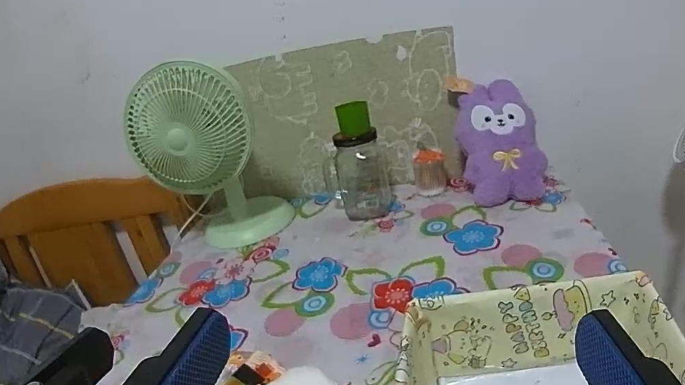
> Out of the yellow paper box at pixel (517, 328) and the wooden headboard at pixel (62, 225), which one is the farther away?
The wooden headboard
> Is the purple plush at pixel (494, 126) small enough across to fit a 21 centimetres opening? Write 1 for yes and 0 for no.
1
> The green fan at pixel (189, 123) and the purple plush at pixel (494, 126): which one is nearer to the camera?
The green fan
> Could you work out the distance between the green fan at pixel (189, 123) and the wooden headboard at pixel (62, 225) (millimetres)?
692 millimetres
